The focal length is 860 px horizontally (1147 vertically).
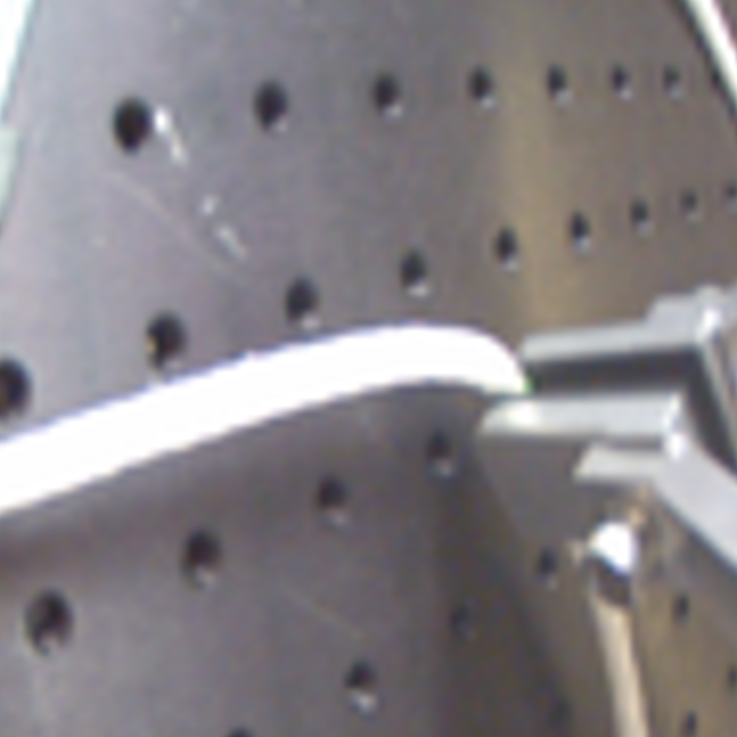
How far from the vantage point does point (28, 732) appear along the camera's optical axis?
0.107 m

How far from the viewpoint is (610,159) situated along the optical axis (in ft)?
0.627

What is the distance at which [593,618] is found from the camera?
0.181m

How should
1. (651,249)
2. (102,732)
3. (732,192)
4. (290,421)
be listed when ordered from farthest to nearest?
(732,192) → (651,249) → (290,421) → (102,732)

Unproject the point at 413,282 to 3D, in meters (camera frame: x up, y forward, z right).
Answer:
(0.012, 0.157, 0.008)

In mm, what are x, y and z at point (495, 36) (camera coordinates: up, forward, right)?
(51, 169, 26)

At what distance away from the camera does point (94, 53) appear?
0.117 m

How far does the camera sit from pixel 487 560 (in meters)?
0.162

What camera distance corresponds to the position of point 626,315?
0.631 feet

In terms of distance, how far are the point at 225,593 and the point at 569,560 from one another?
80 millimetres

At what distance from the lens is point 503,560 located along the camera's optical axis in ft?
0.540

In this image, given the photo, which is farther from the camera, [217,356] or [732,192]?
[732,192]

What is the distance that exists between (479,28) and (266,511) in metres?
0.084

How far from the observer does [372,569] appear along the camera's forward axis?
14.5 cm

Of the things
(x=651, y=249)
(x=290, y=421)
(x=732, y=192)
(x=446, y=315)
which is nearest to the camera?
(x=290, y=421)

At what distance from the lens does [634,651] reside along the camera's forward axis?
0.192 m

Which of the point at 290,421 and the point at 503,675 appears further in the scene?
the point at 503,675

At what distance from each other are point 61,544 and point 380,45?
0.277 ft

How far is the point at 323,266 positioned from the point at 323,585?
0.128 ft

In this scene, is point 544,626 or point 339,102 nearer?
point 339,102

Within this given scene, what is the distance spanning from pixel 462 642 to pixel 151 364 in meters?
0.070

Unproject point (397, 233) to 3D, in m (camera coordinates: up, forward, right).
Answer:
(0.018, 0.150, 0.005)
